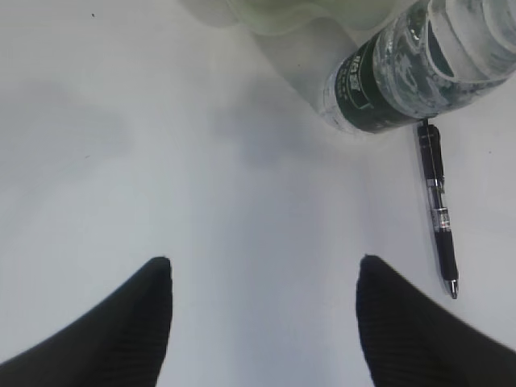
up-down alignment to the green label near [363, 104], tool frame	up by 0.031 metres
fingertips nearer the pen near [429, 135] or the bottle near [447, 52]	the bottle
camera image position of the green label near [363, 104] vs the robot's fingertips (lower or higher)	higher
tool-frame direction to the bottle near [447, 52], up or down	up
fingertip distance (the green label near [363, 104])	0.149 metres
